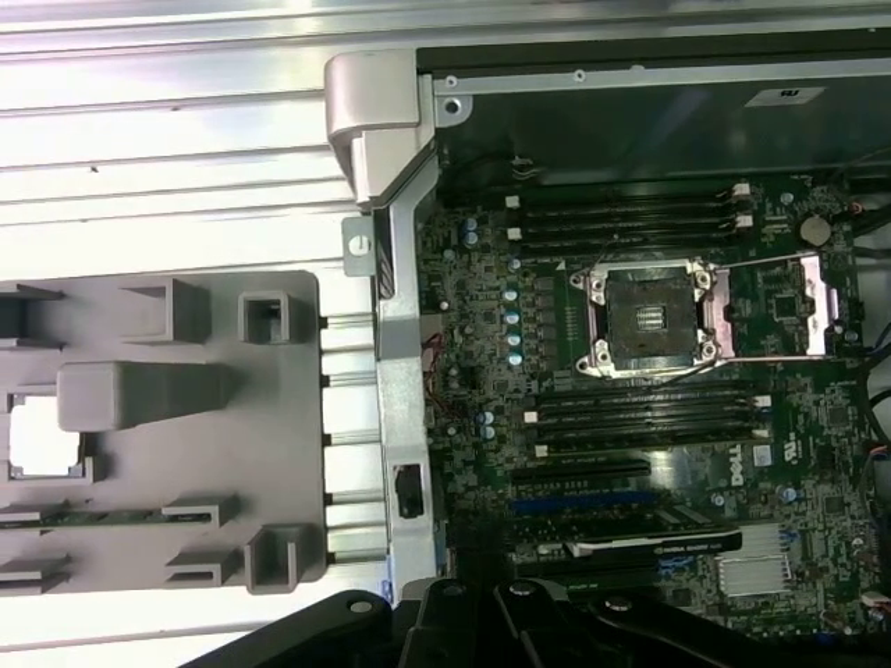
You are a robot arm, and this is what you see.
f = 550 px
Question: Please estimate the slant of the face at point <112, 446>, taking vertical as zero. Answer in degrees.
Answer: 88°

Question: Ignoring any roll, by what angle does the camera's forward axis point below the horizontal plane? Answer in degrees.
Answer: 86°

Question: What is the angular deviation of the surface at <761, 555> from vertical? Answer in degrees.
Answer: 83°

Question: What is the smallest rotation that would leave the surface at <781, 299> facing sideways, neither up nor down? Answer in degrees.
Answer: 89°

